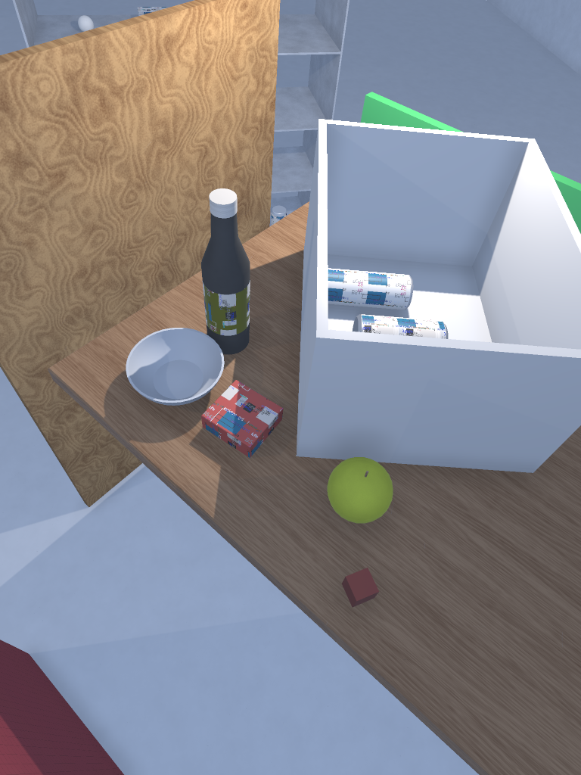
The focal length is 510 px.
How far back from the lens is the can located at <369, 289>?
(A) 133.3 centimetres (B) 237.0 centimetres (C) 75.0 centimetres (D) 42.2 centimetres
(C)
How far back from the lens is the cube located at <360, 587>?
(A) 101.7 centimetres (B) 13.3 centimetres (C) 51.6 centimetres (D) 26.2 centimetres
(C)
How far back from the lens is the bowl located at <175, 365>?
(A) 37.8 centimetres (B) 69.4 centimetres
(B)
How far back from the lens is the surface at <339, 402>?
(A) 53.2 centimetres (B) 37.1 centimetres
(A)
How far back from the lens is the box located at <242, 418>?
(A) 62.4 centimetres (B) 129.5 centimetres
(A)
